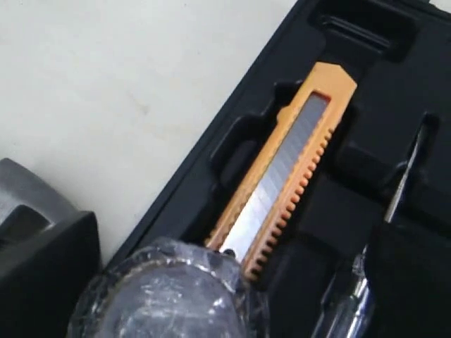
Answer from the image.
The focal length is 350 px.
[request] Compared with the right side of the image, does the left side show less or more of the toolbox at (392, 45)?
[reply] Less.
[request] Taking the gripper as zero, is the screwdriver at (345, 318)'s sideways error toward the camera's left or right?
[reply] Right.
